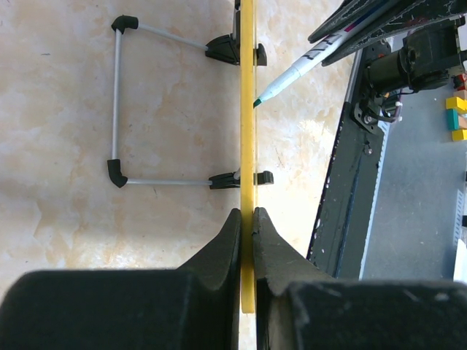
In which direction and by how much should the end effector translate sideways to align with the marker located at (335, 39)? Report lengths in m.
0.053 m right to line up with the marker located at (335, 39).
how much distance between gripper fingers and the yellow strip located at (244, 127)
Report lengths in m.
Something like 0.041 m.
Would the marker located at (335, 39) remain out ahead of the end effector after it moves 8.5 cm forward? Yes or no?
Yes
